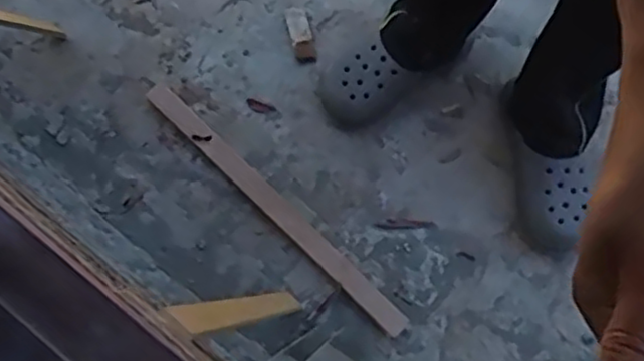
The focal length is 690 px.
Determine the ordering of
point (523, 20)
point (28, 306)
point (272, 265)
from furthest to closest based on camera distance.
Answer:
point (523, 20), point (272, 265), point (28, 306)

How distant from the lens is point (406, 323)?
94.2cm

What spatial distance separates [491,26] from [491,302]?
42.7 centimetres

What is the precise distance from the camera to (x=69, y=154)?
996 millimetres

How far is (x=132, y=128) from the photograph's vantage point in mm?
1025

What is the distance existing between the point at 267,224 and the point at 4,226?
0.668 metres

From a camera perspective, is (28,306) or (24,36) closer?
(28,306)

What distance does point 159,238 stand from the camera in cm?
96.4

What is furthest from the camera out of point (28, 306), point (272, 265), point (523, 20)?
point (523, 20)

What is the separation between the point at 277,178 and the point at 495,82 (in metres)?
0.372

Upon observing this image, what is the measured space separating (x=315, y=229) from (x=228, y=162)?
159 mm

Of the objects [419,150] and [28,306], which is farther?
[419,150]

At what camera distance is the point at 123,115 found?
1.032 meters

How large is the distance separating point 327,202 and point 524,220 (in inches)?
11.23

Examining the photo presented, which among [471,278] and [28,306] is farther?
[471,278]

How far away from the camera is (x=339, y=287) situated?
95.0 cm

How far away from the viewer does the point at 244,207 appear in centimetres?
100.6

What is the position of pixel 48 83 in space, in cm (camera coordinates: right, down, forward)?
(-40.9, -14.5, 103.1)

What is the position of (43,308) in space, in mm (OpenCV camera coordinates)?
(-130, 60, 323)

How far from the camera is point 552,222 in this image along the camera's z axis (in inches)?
37.86

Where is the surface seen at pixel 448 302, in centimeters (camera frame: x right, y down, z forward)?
(17.6, 17.0, 96.9)

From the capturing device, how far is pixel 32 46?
104.3 centimetres

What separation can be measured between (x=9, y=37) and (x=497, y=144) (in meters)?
0.750
